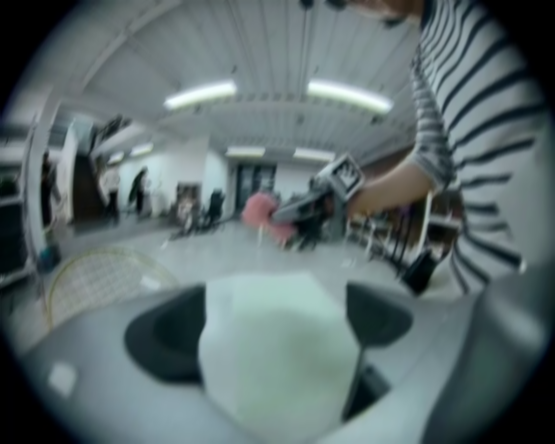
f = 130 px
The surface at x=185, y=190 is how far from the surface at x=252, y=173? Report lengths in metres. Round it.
2.3 m
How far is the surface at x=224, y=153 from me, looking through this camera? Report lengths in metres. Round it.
4.1 m
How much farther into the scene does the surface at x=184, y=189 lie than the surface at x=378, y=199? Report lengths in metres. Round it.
3.1 m
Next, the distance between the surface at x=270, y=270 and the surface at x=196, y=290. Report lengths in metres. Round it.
1.8 m
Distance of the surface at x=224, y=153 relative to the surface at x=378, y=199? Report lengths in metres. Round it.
5.0 m
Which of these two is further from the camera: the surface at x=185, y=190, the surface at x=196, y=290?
the surface at x=185, y=190
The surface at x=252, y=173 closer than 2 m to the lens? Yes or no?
no
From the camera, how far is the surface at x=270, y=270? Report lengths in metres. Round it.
1.8 m
